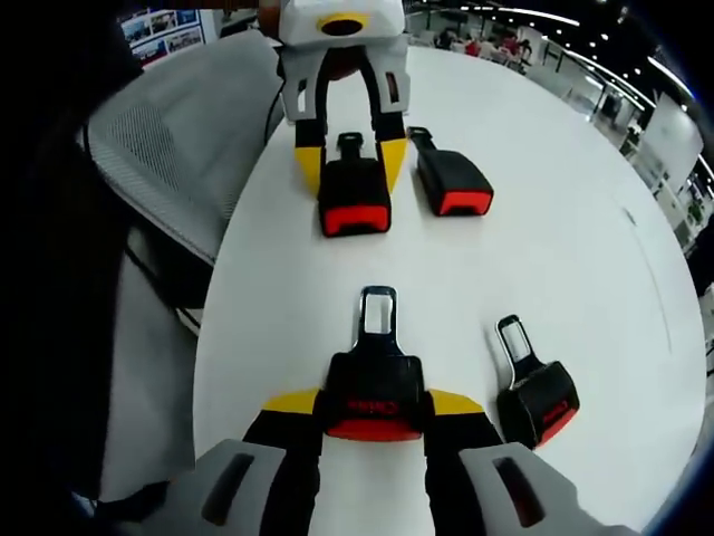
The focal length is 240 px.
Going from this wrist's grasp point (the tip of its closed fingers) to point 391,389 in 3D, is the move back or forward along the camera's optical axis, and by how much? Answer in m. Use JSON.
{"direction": "back", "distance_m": 0.022}

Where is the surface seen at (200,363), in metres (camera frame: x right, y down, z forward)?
(-0.117, 0.062, 0.130)

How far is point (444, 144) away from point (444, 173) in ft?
0.366

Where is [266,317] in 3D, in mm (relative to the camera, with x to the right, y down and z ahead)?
(-66, 27, 148)

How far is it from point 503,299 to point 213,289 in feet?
0.719

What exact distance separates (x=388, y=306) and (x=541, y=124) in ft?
1.868

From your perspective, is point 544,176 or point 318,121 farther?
point 544,176

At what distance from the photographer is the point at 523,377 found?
0.111m

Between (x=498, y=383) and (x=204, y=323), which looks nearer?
(x=498, y=383)

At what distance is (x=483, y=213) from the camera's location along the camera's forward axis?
0.181 meters

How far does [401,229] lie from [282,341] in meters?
0.119

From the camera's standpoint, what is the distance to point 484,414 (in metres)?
0.073

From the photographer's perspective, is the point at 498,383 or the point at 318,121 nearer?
the point at 498,383

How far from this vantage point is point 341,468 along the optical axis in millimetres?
103

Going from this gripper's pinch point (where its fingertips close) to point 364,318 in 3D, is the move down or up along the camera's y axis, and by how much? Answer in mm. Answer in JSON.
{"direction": "up", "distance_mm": 36}

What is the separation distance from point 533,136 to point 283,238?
0.451 meters

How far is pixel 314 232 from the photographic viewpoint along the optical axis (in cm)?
18.0

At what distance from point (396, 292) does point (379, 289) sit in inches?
0.45

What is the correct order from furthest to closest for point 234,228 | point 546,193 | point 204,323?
point 546,193 > point 234,228 > point 204,323

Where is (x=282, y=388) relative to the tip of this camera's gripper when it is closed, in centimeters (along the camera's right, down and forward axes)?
(-5.4, 0.6, 0.1)

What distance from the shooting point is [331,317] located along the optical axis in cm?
14.8

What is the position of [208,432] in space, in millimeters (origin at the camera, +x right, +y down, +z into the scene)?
(-106, 105, 107)

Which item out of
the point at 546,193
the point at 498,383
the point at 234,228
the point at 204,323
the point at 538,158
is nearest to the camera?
the point at 498,383

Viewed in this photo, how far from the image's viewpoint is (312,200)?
0.198 meters

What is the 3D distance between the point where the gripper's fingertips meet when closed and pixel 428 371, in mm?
36

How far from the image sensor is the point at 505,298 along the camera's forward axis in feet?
0.499

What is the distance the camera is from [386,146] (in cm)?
16.5
